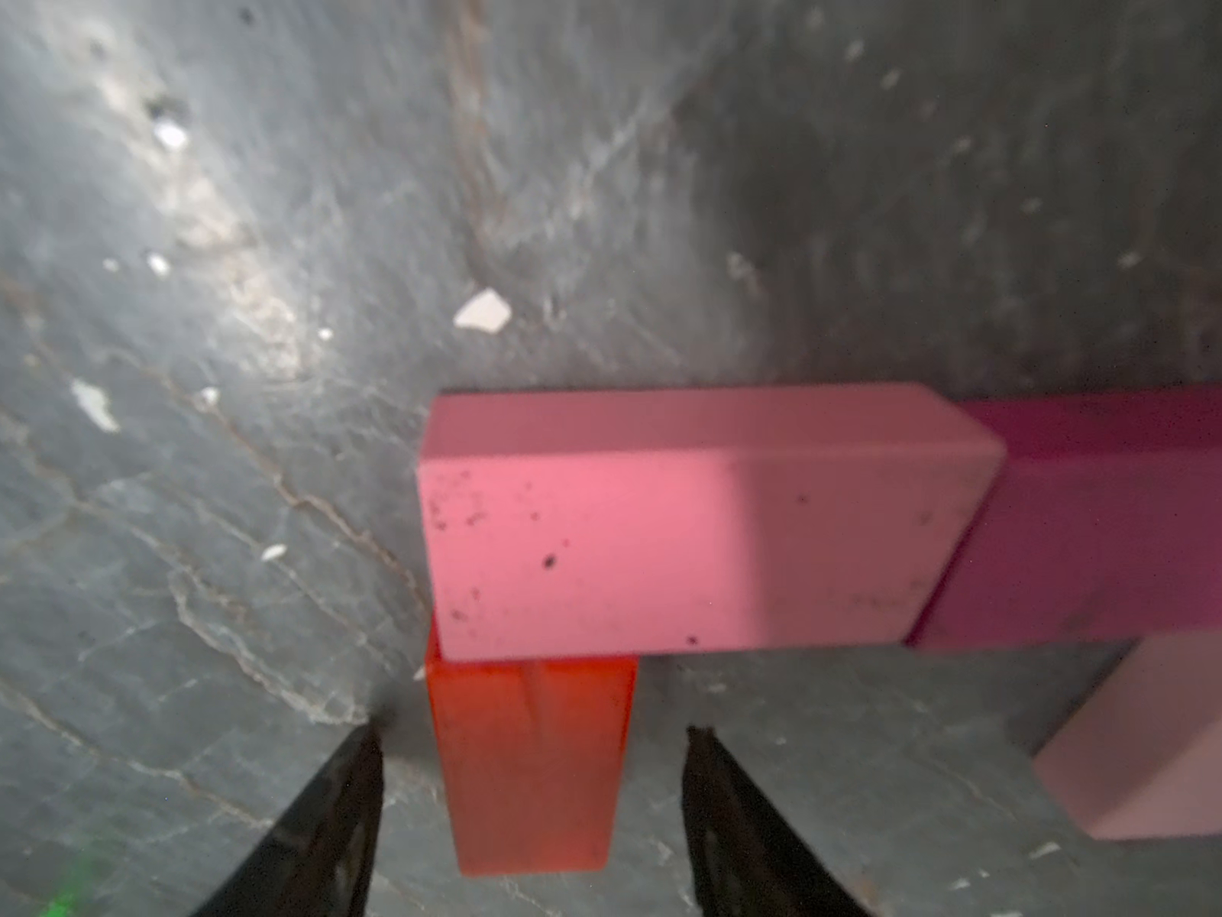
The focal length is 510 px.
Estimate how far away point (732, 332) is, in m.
0.061
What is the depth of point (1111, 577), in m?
0.063
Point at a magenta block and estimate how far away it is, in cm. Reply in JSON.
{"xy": [1135, 524], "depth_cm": 5.9}
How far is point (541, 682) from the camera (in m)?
0.070
